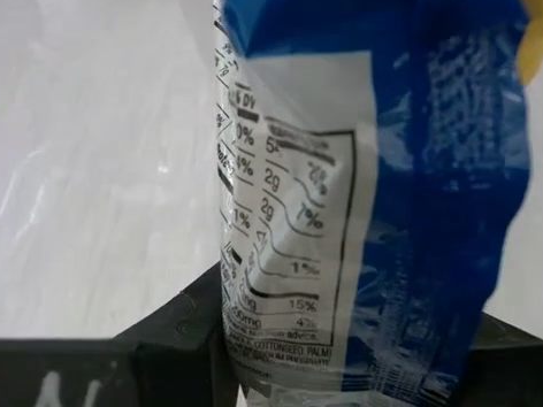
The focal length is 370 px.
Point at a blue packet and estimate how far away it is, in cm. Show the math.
Pixel: (374, 146)
Edge pixels: (221, 199), (522, 199)
Span in the image = 522 - 221 = 301 px
Physical span ~ 4.3 cm
Depth = focal length * physical span / span in the image = 370 * 4.3 / 301 = 5.3 cm
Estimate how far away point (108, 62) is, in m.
0.246
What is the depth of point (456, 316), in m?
0.056
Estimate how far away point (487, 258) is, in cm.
5.2
